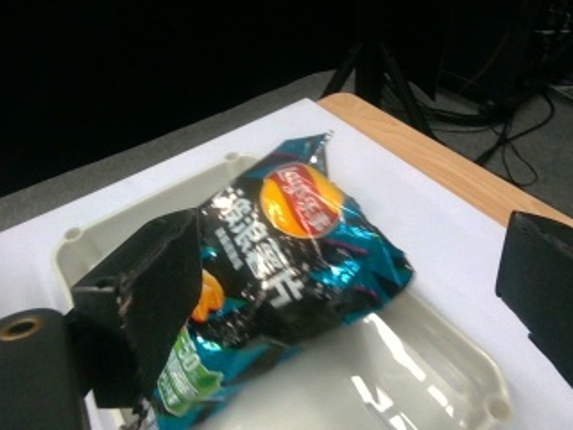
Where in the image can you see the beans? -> I don't see the beans anywhere in the frame.
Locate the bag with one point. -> (x=290, y=242)
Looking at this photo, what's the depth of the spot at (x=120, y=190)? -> I'd say 43.8 cm.
